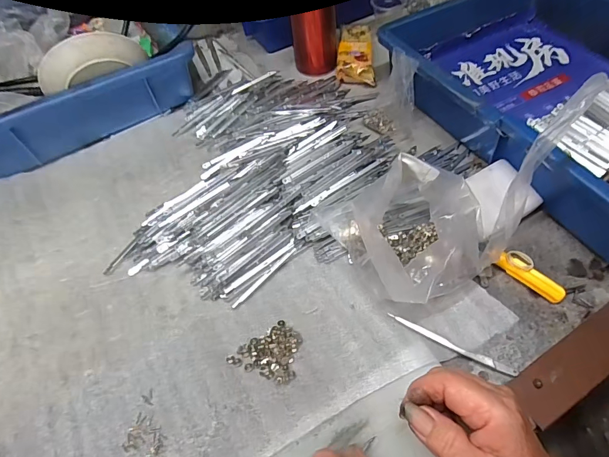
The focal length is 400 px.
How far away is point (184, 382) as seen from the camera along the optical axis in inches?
13.07

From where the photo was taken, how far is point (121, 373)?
13.52 inches

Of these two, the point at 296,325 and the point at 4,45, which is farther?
the point at 4,45

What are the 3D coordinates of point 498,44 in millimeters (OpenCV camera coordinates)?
(274, -258, 541)

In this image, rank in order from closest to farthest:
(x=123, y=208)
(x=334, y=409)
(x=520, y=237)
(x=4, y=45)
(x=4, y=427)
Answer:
(x=334, y=409), (x=4, y=427), (x=520, y=237), (x=123, y=208), (x=4, y=45)

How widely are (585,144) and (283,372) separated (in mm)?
358

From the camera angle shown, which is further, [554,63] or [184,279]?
[554,63]

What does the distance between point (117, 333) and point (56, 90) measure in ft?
0.886

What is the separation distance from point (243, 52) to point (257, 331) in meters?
0.430

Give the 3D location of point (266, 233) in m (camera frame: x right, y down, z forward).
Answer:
(-0.036, 0.005, 0.390)

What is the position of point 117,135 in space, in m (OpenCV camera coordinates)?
(-0.230, -0.115, 0.519)

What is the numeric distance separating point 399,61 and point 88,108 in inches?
13.80

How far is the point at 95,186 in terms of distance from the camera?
1.535ft

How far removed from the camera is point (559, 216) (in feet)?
1.210

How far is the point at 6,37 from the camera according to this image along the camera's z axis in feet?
1.630

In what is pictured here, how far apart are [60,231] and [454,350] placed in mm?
403

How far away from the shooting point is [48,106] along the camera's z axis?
446 millimetres

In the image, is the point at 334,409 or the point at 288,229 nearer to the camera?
the point at 334,409

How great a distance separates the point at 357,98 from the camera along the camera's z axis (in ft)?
1.683

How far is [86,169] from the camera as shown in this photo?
0.484 meters

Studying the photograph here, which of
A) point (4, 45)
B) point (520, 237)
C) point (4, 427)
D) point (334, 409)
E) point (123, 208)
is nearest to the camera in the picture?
point (334, 409)

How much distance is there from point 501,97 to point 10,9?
0.608m

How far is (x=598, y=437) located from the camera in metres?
0.779
